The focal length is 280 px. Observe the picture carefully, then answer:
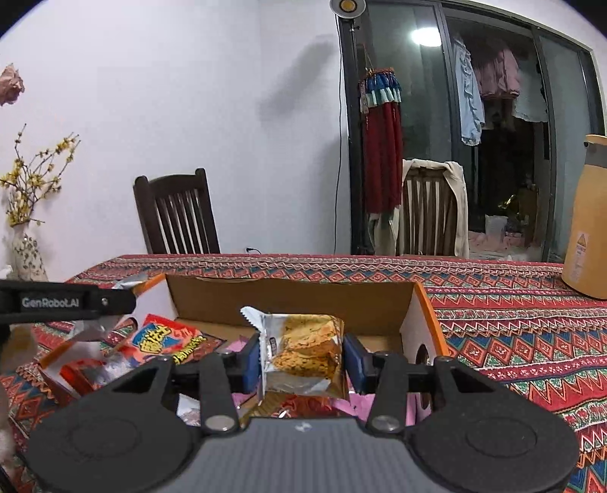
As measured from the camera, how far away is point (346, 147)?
1.658 meters

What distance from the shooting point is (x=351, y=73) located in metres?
1.428

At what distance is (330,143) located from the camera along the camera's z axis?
1.658 m

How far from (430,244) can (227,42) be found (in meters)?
1.614

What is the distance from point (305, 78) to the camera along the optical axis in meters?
1.511

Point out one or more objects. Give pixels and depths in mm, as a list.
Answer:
- red snack pack (166,337): 251 mm
- box (289,300): 319 mm

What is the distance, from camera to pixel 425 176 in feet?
4.406

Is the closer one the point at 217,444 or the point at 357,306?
the point at 217,444

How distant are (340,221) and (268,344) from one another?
5.793 ft

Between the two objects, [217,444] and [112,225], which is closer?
[217,444]

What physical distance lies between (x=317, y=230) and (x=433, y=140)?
1027 millimetres

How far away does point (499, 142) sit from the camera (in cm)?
250.8

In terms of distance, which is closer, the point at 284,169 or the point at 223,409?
the point at 223,409

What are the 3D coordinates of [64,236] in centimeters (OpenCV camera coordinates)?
(-61.3, -9.5, 52.0)

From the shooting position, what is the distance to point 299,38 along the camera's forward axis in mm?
1398

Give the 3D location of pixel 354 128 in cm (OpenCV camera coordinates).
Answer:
(28.0, -81.4, 142.1)

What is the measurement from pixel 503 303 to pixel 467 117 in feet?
7.004

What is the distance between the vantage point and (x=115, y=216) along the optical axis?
697mm
